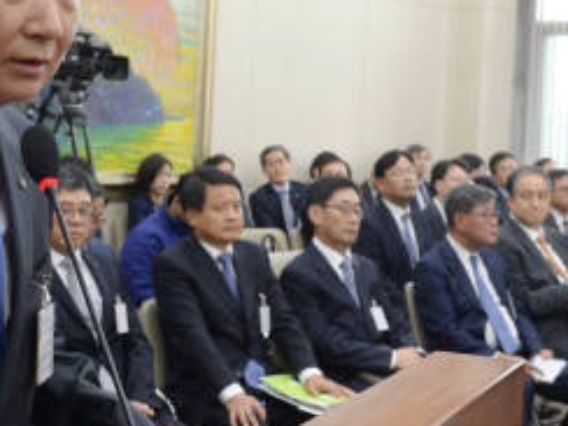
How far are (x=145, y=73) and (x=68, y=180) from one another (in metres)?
4.14

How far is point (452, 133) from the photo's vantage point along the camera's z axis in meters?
10.6

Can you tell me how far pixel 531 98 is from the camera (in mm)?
10799

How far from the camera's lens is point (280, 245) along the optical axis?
6945 millimetres

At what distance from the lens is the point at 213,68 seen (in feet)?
27.7

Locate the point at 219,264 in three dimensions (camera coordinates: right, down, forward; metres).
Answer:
(-0.25, 0.20, 4.38)

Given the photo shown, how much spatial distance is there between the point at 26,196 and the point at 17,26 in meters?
0.27

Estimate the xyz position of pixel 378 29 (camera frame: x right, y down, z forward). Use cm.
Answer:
(83, -162, 990)

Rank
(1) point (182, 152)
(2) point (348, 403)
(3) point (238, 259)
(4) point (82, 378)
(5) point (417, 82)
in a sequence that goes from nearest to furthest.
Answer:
(2) point (348, 403), (4) point (82, 378), (3) point (238, 259), (1) point (182, 152), (5) point (417, 82)

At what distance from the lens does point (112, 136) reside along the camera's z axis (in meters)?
7.85

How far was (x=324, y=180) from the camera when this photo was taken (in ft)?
16.0

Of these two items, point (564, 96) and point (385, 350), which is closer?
point (385, 350)

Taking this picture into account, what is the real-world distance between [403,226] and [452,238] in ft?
6.41

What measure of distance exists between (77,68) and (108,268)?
1.32m

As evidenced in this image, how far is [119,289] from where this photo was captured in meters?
4.46

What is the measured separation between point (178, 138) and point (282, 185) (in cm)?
85

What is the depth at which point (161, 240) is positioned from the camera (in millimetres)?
5300

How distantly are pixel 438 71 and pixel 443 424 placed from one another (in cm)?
973

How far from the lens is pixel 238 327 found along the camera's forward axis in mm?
4368

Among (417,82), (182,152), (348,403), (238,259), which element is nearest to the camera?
(348,403)

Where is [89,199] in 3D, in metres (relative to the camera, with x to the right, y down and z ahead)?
(-0.68, -0.05, 3.93)

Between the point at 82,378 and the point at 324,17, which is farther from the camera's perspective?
the point at 324,17

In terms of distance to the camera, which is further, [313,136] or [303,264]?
[313,136]
